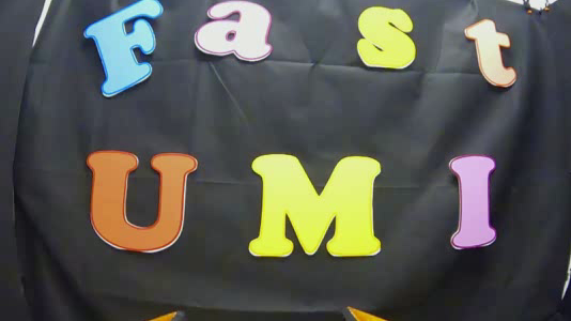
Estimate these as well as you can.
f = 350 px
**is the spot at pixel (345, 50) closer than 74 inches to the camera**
yes

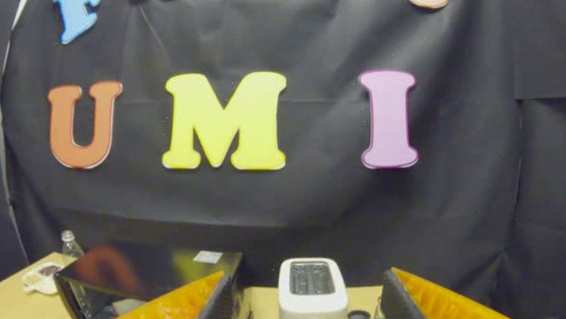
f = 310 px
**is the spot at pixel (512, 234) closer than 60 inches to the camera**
yes

